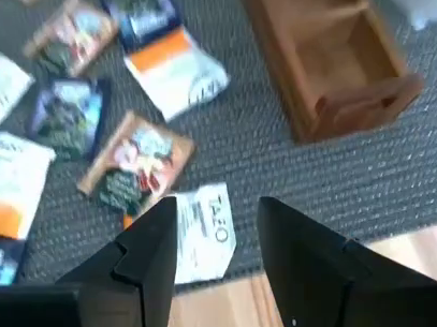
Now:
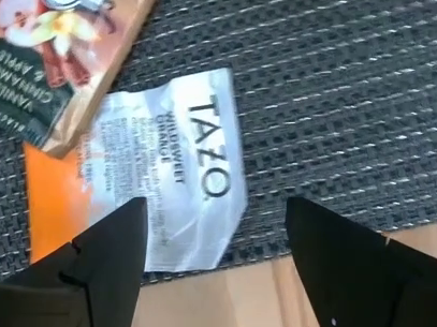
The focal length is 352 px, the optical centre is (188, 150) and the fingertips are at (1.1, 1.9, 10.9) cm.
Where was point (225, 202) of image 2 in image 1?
[226, 245]
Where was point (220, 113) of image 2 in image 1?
[222, 203]
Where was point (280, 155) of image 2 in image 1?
[251, 224]
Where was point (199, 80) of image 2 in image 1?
[212, 188]
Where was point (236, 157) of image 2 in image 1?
[230, 223]
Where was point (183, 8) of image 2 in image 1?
[204, 156]
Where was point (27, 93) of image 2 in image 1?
[129, 193]
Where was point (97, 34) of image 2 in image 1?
[164, 167]
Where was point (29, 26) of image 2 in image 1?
[131, 162]
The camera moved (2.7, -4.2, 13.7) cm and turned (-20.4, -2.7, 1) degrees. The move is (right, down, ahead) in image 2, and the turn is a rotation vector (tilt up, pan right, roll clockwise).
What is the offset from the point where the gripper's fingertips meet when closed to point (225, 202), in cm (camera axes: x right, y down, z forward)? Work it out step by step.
Match in image 1: (226, 245)
Lens distortion: small
With the camera's turn undone = (226, 245) rotated by (20.4, 2.7, -1) degrees = (242, 117)
Disparity in y = 117 − 202 = -85 px
Pixels from centre = 117 − 150 = -33 px
Depth = (focal length × move down − pixels from centre × move ahead) / disparity = (352 × (-4.2) − (-33) × 13.7) / (-85) = (-1478.4 − (-452.1)) / (-85) = -1026.3 / (-85) = 12.1 cm
Right of the camera = (x − centre x) × depth / focal length = (225 − 188) × 12.1 / 352 = 1.3 cm
Down from the camera = (y − centre y) × depth / focal length = (202 − 150) × 12.1 / 352 = 1.8 cm
From the fingertips = (right, down, depth) − fingertips = (1.3, 1.8, 12.1) − (1.1, 1.9, 10.9) = (0.2, -0.1, 1.2) cm
Is that point where the fingertips would close? maybe
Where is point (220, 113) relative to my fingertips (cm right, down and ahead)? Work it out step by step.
Match in image 1: (222, 203)
Lens distortion: small
With the camera's turn undone = (222, 203) rotated by (20.4, 2.7, -1) degrees = (239, 75)
Disparity in y = 75 − 113 = -38 px
Pixels from centre = 75 − 150 = -75 px
Depth = (focal length × move down − pixels from centre × move ahead) / disparity = (352 × (-4.2) − (-75) × 13.7) / (-38) = (-1478.4 − (-1027.5)) / (-38) = -450.9 / (-38) = 11.9 cm
Right of the camera = (x − centre x) × depth / focal length = (220 − 188) × 11.9 / 352 = 1.1 cm
Down from the camera = (y − centre y) × depth / focal length = (113 − 150) × 11.9 / 352 = -1.3 cm
From the fingertips = (right, down, depth) − fingertips = (1.1, -1.3, 11.9) − (1.1, 1.9, 10.9) = (0.0, -3.2, 1.0) cm
Is that point where the fingertips would close? no
